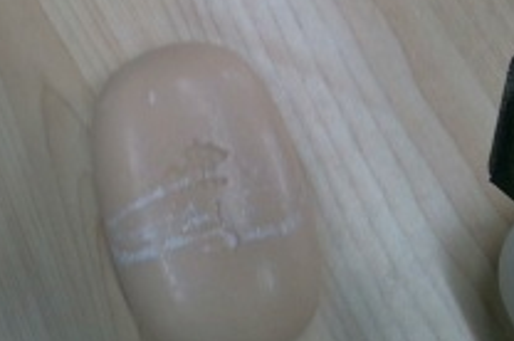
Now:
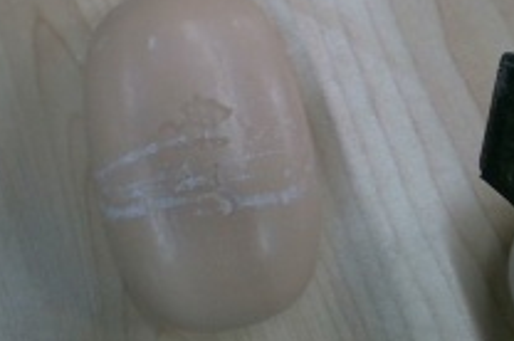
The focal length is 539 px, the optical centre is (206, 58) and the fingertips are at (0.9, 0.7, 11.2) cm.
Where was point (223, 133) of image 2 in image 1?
[222, 173]
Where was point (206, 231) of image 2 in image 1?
[214, 266]
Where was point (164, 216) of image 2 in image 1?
[174, 255]
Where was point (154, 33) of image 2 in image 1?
[153, 88]
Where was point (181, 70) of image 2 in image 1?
[180, 119]
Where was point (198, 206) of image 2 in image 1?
[205, 242]
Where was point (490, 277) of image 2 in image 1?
[484, 295]
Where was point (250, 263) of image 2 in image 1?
[259, 294]
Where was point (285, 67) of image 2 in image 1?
[273, 112]
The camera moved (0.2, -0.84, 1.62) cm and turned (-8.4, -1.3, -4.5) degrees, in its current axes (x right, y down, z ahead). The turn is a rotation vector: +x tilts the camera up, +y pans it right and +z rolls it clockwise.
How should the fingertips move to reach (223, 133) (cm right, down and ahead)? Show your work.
Match in image 1: (222, 173)
Lens distortion: small
Without the rotation = (222, 173) rotated by (8.4, 1.3, 4.5) degrees = (228, 94)
Parallax in y = 94 - 133 = -39 px
Pixels from centre = 94 - 58 = 36 px
Depth = (focal length * move down - pixels from centre * move ahead) / parallax = (539 * (-0.84) - 36 * 1.62) / (-39) = (-452.76 - 58.32) / (-39) = -511.08 / (-39) = 13.1 cm
Right of the camera = (x - centre x) * depth / focal length = (223 - 206) * 13.1 / 539 = 0.4 cm
Down from the camera = (y - centre y) * depth / focal length = (133 - 58) * 13.1 / 539 = 1.8 cm
From the fingertips = (right, down, depth) - fingertips = (0.4, 1.8, 13.1) - (0.9, 0.7, 11.2) = (-0.5, 1.1, 1.9) cm
Is that point where the fingertips would close? maybe
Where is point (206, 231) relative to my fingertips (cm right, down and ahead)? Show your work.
Match in image 1: (214, 266)
Lens distortion: small
Without the rotation = (214, 266) rotated by (8.4, 1.3, 4.5) degrees = (213, 180)
Parallax in y = 180 - 231 = -51 px
Pixels from centre = 180 - 58 = 122 px
Depth = (focal length * move down - pixels from centre * move ahead) / parallax = (539 * (-0.84) - 122 * 1.62) / (-51) = (-452.76 - 197.64) / (-51) = -650.4 / (-51) = 12.8 cm
Right of the camera = (x - centre x) * depth / focal length = (206 - 206) * 12.8 / 539 = 0.0 cm
Down from the camera = (y - centre y) * depth / focal length = (231 - 58) * 12.8 / 539 = 4.1 cm
From the fingertips = (right, down, depth) - fingertips = (0.0, 4.1, 12.8) - (0.9, 0.7, 11.2) = (-0.9, 3.4, 1.6) cm
Is that point where the fingertips would close? no
